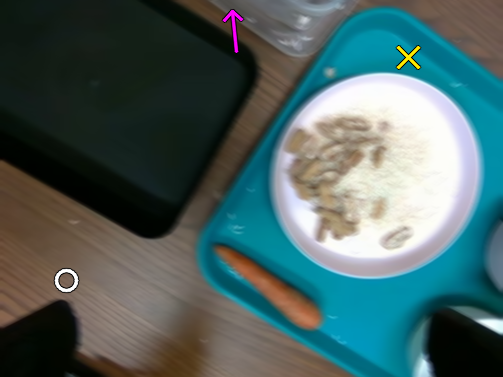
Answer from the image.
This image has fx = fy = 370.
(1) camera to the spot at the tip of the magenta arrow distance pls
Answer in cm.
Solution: 32.3 centimetres
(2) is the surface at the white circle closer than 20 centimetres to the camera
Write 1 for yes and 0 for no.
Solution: 0
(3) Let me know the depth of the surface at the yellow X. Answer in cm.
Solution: 32.8 centimetres
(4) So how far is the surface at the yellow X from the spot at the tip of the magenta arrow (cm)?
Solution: 16.2 centimetres
